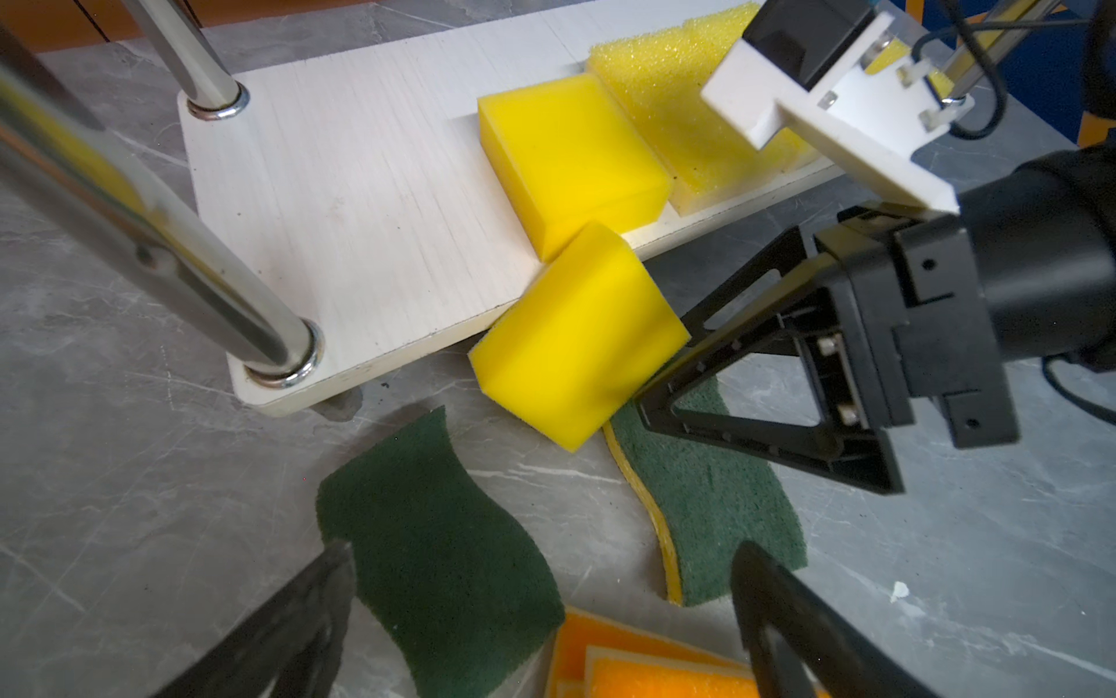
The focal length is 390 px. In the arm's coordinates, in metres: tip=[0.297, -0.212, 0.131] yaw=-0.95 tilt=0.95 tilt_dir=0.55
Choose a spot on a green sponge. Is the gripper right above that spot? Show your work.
Green sponge: pixel (435, 544)
Going straight down, the gripper lands at: (520, 564)
Error right in the picture ≈ -0.039 m
Error up in the picture ≈ 0.008 m
Picture right, in the arm's axes = (cos(yaw), sin(yaw)) = (cos(-0.95), sin(-0.95)) = (0.582, -0.813)
Picture up, in the arm's axes = (-sin(yaw), cos(yaw)) = (0.813, 0.582)
Move = error right × picture right + error up × picture up = -0.039 × (0.582, -0.813) + 0.008 × (0.813, 0.582) = (-0.016, 0.036) m
Goal = tip + move = (0.297, -0.212) + (-0.016, 0.036) = (0.281, -0.176) m
Distance to move = √((-0.016)² + 0.036²) = 0.039 m
Lined up (within 0.02 m)? 0.039 ≥ 0.02, so no
